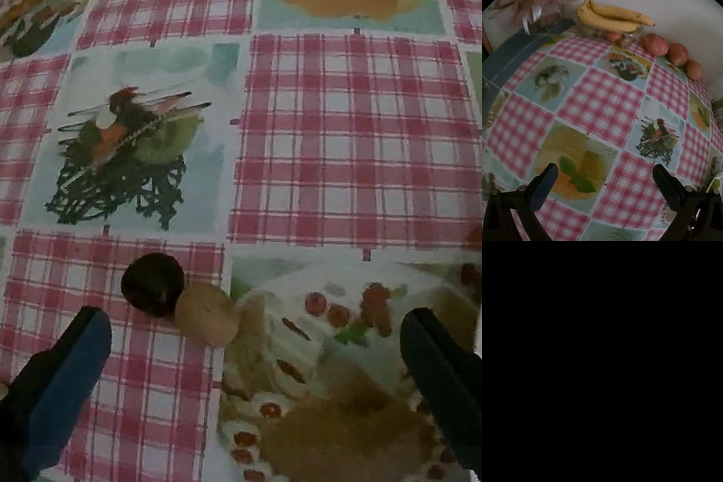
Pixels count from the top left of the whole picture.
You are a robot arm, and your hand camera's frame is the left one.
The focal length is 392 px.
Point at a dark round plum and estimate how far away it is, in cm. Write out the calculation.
Location: (153, 284)
Opposite edges: (142, 312), (164, 252)
Size in the image = √((164 − 142)² + (312 − 252)²) = 64 px
True size ≈ 2.7 cm
Distance = focal length × true size / size in the image = 392 × 2.7 / 64 = 16.5 cm
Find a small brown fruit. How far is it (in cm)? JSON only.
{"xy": [207, 315], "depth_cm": 14.3}
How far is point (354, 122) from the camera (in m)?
0.184
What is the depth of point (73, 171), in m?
0.200
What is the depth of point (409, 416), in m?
0.135
